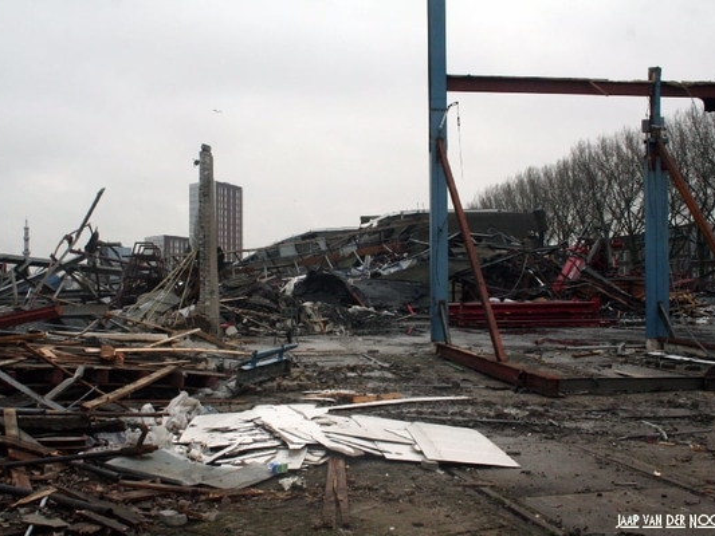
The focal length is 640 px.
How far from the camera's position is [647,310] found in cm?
1190

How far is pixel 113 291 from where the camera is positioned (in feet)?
69.2

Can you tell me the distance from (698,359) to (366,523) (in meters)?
8.04

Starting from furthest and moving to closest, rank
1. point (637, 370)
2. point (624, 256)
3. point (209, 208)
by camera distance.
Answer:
point (624, 256) > point (209, 208) > point (637, 370)

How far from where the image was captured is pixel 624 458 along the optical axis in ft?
17.1

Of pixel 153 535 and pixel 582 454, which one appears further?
pixel 582 454

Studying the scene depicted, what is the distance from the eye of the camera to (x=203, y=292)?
14861mm

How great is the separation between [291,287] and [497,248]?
8.84 m

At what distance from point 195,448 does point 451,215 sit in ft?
96.6

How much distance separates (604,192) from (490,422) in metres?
35.0

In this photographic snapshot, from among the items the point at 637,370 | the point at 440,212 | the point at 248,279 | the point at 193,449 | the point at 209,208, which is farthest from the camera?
the point at 248,279

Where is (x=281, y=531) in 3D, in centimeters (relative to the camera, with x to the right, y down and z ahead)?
(-44, 152, 367)

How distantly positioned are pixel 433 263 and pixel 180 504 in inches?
344

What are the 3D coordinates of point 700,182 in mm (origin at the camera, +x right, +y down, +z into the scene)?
(16575, -4113, 31179)

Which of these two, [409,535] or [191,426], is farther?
[191,426]

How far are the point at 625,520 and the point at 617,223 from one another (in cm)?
3684

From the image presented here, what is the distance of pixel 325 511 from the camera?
3901 mm

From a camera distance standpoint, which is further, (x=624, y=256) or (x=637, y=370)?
(x=624, y=256)

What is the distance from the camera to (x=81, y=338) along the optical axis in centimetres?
974

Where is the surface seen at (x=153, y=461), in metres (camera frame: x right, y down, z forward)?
(-1.48, 1.41, 4.59)

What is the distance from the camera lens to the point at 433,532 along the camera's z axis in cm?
366

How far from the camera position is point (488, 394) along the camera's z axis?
8.15 m

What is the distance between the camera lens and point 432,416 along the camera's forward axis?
6701mm
